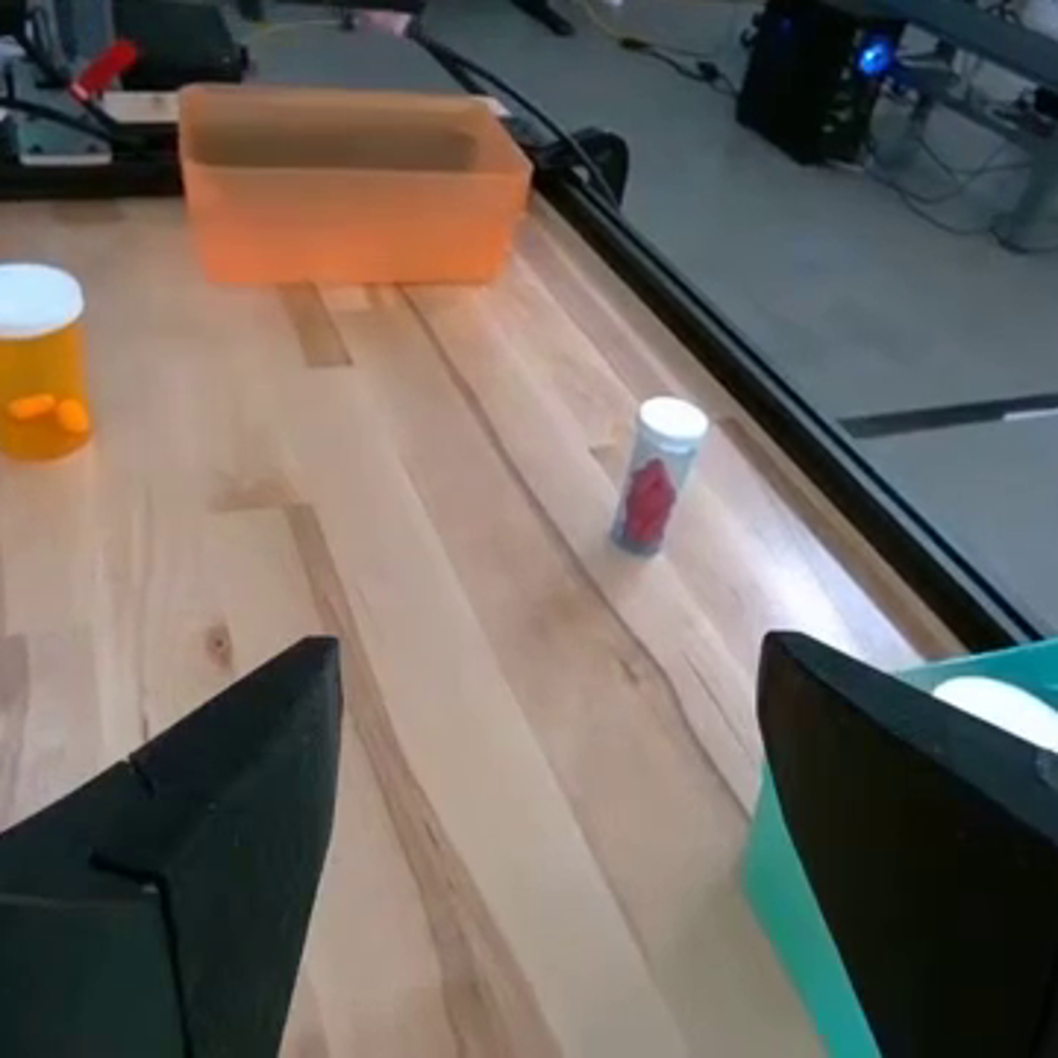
Is the gripper opening of 100mm too narrow to fit around the orange bin @ x=354, y=186?
Yes.
Answer right or left: where is the orange bin @ x=354, y=186 relative to the white cap @ x=13, y=298 in the photo?
Right.
